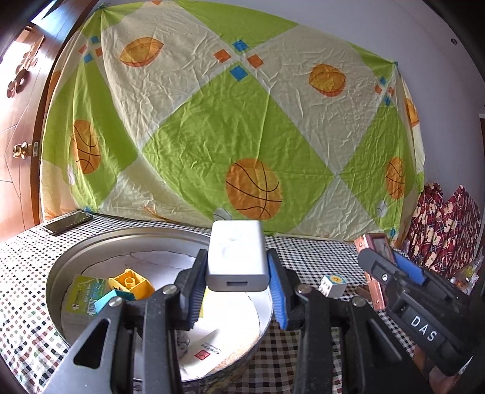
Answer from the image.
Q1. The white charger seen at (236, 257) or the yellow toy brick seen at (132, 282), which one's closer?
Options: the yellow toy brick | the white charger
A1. the white charger

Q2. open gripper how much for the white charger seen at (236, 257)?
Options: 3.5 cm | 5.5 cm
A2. 3.5 cm

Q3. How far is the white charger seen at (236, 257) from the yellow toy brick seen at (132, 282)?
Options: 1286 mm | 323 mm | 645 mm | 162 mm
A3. 162 mm

